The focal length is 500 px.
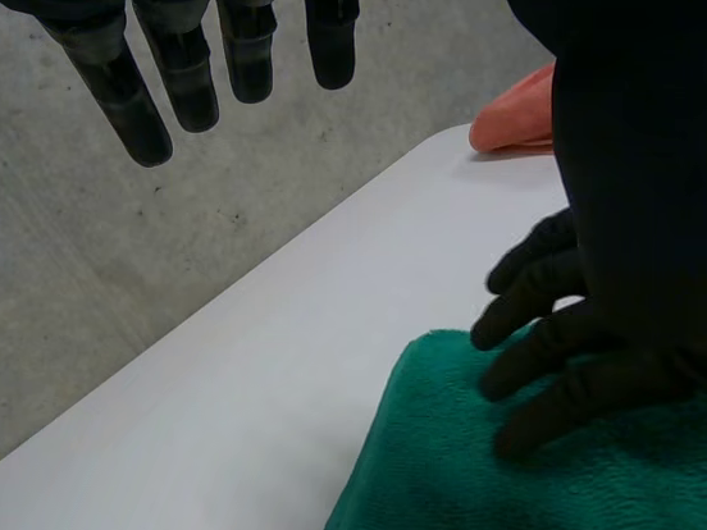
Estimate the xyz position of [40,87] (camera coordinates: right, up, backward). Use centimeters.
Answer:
(-36.5, 20.7, -58.2)

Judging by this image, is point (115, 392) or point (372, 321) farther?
point (115, 392)

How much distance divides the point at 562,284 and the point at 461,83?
35.78 inches

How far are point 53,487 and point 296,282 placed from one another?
0.319 meters

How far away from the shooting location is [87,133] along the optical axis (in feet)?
2.013

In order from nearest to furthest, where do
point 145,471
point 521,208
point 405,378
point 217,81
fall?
point 405,378 < point 145,471 < point 521,208 < point 217,81

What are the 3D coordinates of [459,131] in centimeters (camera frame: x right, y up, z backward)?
(18.3, 23.2, -88.0)

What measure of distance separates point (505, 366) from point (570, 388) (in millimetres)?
38

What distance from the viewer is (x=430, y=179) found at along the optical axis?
0.714 m

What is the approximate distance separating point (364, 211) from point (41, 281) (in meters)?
0.423

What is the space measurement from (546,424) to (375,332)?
0.246 metres

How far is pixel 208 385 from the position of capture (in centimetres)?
47.9

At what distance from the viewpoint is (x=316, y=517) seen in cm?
27.9

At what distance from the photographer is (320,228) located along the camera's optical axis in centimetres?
76.5

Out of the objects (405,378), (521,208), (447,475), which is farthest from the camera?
(521,208)

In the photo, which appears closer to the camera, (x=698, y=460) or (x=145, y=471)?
(x=698, y=460)

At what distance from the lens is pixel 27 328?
0.583 m

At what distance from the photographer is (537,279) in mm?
198

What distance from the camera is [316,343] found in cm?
45.0

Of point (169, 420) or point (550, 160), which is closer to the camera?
point (169, 420)

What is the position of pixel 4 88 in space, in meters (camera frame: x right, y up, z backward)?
(-0.393, 0.198, -0.562)

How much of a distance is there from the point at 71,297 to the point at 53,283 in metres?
0.026

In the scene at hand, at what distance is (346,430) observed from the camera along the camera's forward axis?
0.331 metres
